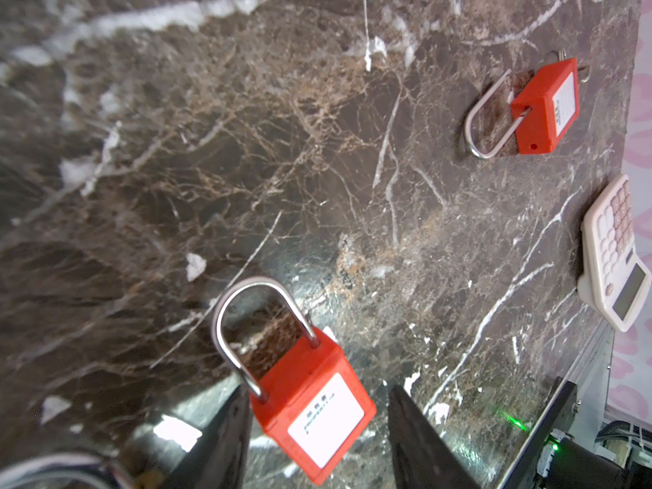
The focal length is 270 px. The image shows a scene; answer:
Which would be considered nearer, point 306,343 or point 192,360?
point 192,360

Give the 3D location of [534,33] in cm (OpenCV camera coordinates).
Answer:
(14.4, -13.6, 19.3)

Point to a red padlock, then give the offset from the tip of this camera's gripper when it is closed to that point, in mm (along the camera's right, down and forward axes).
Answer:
(318,415), offset (1, 12, 13)

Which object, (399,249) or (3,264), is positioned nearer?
(3,264)

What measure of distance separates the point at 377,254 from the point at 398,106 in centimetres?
6.7

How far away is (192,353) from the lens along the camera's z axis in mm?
96

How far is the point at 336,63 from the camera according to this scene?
0.109m

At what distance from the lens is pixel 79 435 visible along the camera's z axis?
8.0 cm

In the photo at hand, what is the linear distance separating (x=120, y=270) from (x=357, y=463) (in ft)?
0.516

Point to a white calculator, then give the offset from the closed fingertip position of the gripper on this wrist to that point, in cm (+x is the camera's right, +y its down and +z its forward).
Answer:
(614, 254), offset (34.1, -4.0, 23.7)

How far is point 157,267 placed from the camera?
0.279ft

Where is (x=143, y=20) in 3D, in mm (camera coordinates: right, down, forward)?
(-50, -58, 74)

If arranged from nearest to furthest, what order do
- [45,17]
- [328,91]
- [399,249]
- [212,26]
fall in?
[45,17]
[212,26]
[328,91]
[399,249]

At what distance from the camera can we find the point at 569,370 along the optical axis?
0.396 meters

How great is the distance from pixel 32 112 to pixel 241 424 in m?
0.094

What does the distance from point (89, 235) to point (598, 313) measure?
615 millimetres

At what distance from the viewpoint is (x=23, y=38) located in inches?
2.43

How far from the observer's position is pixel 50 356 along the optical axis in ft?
0.241

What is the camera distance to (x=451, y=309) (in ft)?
0.620
